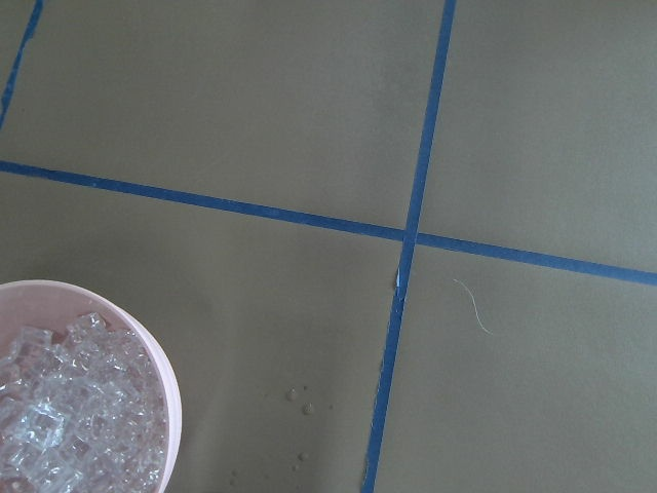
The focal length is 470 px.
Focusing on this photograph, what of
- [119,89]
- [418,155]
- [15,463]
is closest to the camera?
[15,463]

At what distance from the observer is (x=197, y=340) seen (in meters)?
0.40

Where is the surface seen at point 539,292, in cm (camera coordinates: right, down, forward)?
(17.4, 3.9, 39.5)

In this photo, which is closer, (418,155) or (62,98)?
(418,155)

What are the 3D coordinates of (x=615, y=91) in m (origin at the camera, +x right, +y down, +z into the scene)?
(0.256, -0.137, 0.424)

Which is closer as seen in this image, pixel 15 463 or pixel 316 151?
pixel 15 463

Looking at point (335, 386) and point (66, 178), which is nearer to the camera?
point (335, 386)

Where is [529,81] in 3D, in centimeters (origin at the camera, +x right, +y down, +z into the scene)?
(18.1, -14.8, 43.0)

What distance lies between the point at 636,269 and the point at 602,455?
152mm

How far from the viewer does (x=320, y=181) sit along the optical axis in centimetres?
42.4

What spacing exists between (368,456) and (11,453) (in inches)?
10.13

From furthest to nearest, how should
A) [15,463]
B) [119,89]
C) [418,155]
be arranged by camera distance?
[119,89]
[418,155]
[15,463]

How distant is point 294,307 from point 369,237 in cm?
8.8

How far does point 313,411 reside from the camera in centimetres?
38.8

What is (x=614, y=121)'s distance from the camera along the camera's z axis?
1.373 ft

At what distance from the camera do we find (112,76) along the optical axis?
0.46 metres

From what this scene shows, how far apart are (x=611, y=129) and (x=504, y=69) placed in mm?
108

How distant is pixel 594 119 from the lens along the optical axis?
0.42 meters

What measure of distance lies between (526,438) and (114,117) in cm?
45.6

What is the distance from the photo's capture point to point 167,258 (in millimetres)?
419

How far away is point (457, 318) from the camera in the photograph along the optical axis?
1.295 ft

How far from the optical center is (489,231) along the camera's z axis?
40.7 cm

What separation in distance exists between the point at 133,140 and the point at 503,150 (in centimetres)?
33.7
